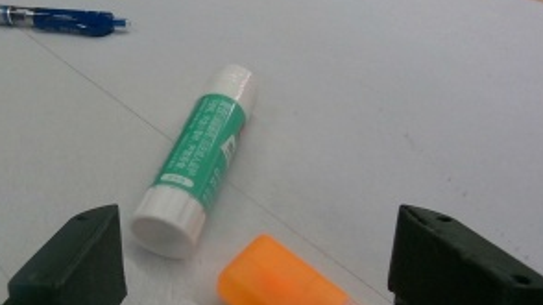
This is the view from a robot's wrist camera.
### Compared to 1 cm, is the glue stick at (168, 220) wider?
Yes

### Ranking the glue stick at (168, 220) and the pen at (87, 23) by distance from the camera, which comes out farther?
pen

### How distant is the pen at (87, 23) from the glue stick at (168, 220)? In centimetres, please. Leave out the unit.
17.9

